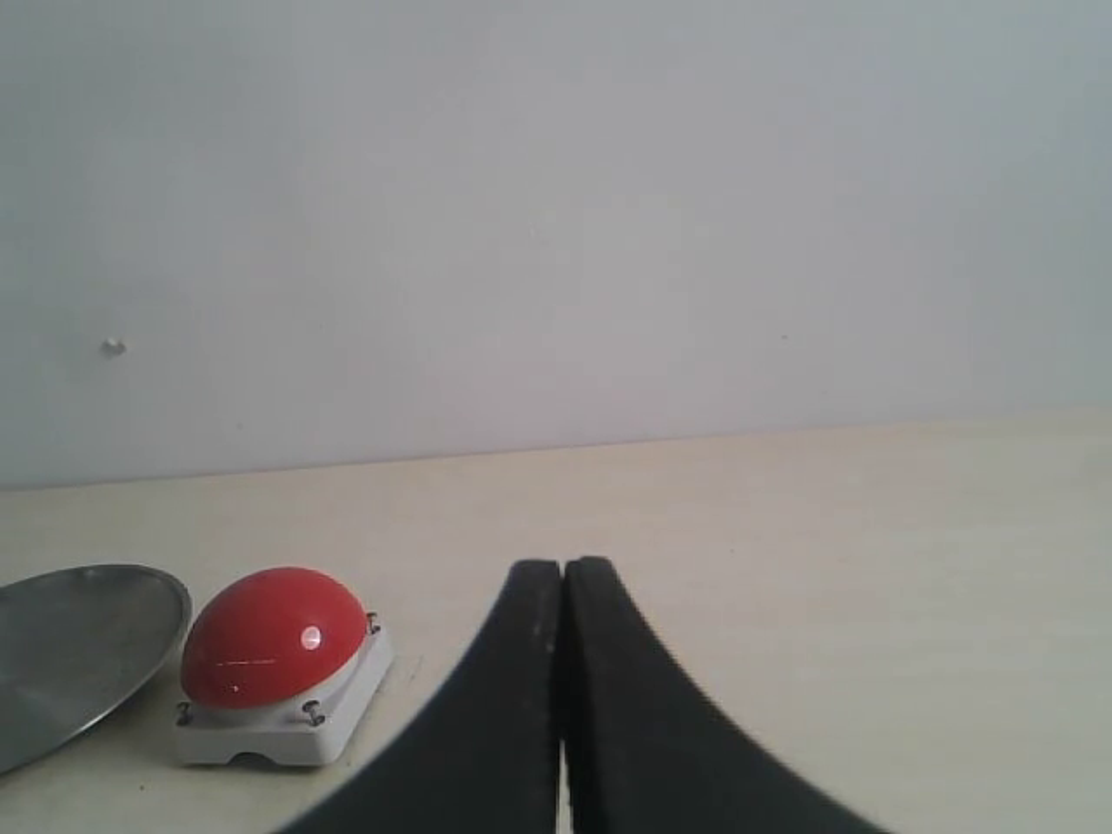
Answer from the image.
[request] Can you tell whether the red button is broader than 6 centimetres? Answer yes or no.
[reply] Yes.
